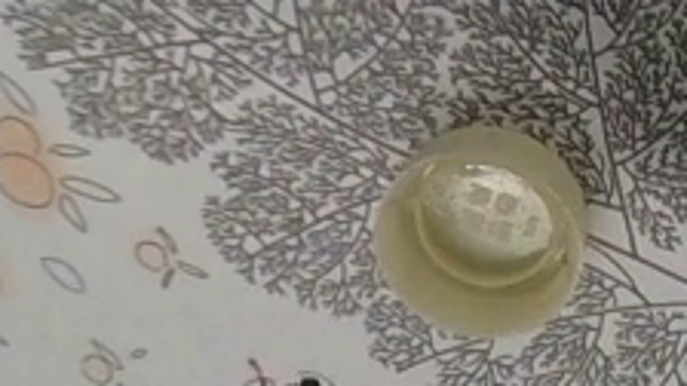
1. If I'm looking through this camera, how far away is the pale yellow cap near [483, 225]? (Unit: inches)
Depth: 7.0in.
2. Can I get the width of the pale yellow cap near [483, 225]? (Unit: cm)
2.9cm wide.
